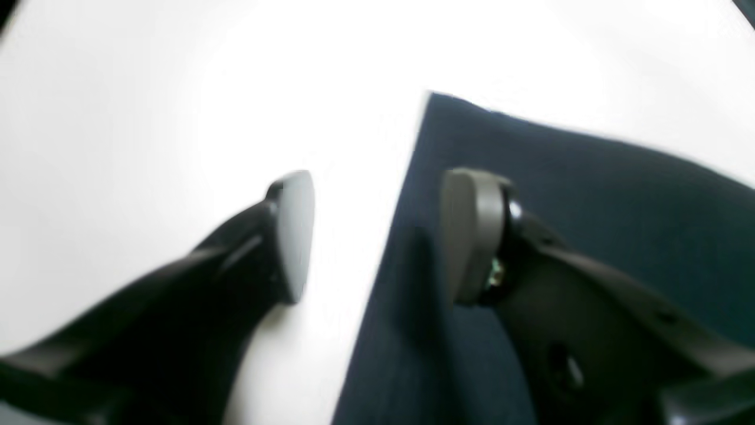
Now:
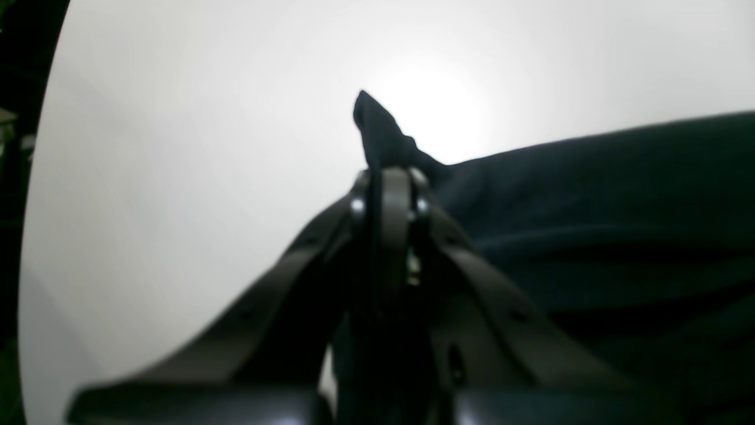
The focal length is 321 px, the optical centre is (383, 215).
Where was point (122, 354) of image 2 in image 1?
out of view
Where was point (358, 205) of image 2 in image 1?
moved
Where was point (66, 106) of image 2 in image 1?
out of view
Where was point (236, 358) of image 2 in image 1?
on the gripper
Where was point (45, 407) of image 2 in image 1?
out of view
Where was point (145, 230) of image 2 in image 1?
out of view
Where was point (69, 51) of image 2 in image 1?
out of view
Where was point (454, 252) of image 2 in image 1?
on the gripper
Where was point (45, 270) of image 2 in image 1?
out of view
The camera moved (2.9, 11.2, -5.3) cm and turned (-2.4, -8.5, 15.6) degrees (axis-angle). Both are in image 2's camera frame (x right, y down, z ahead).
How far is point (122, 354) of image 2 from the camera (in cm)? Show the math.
Match in image 1: out of view, so can't triangulate
Depth ≈ 19.7 cm
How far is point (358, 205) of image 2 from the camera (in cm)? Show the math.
Match in image 1: it moved, so can't triangulate
Depth ≈ 10.0 cm
